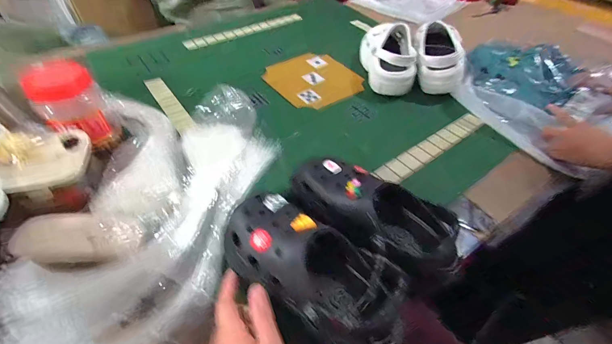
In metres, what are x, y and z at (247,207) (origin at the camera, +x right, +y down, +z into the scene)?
(-0.074, 0.045, 0.357)

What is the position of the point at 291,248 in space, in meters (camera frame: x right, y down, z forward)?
(-0.016, 0.084, 0.310)

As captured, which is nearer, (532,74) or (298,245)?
(298,245)

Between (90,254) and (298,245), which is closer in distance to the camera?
(298,245)

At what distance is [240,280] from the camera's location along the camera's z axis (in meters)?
0.333

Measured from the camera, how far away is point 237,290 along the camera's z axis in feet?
1.045

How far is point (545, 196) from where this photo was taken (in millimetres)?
598

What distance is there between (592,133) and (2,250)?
0.932m

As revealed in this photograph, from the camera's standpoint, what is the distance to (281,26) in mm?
900

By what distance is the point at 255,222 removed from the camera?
344mm

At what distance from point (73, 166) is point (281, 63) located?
0.515m

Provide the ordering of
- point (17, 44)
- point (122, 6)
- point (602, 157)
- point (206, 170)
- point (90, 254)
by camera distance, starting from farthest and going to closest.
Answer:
point (122, 6)
point (17, 44)
point (602, 157)
point (206, 170)
point (90, 254)

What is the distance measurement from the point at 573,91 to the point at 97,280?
855 millimetres

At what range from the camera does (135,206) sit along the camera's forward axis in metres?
0.401

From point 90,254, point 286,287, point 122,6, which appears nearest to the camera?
point 286,287

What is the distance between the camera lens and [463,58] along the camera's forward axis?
61.9 cm

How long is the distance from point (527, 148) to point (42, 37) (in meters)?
1.411

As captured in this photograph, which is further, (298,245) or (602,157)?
(602,157)

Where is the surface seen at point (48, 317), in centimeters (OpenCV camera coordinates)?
(-28.1, 15.9, 30.9)

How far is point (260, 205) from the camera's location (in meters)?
0.357

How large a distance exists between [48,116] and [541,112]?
88.5cm

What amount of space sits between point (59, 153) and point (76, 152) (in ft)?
0.064

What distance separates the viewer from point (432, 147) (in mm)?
559
